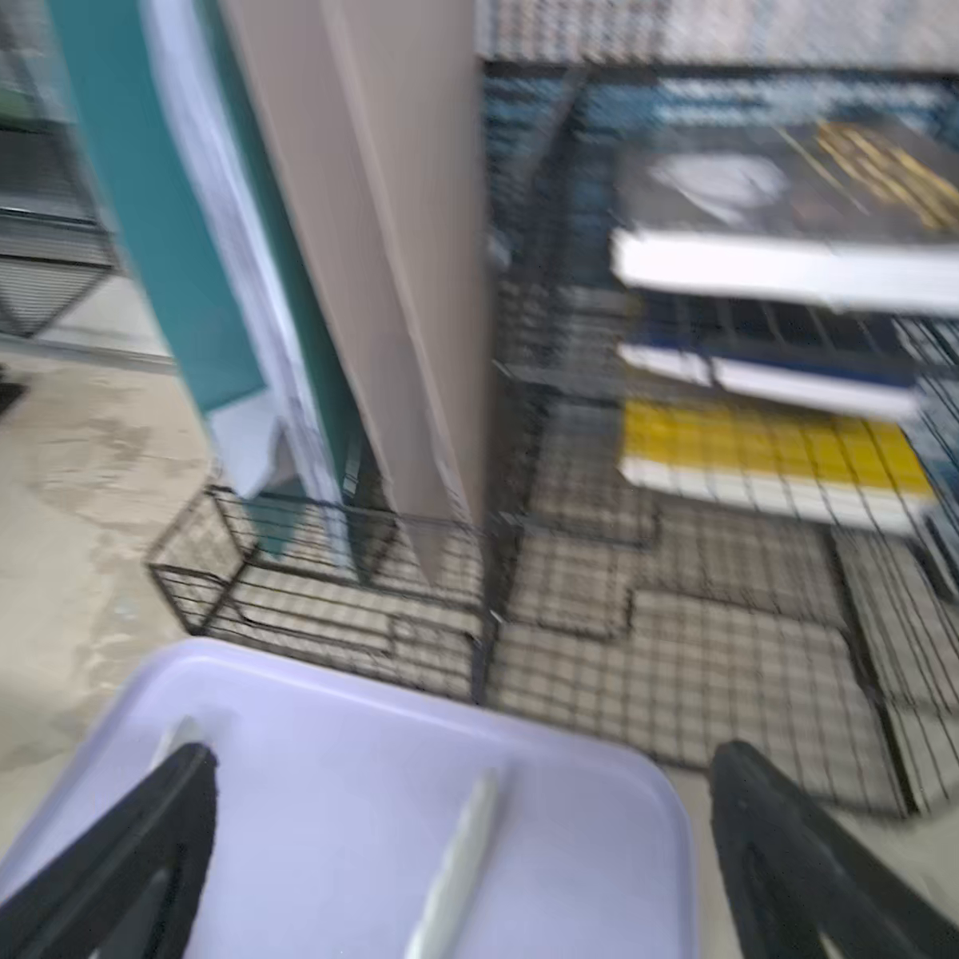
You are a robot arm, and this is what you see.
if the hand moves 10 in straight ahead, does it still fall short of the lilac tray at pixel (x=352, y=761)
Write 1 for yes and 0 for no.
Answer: 0
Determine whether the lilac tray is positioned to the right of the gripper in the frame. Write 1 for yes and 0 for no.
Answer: 0
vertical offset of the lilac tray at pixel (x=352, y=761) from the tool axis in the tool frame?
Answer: down 6.7 in
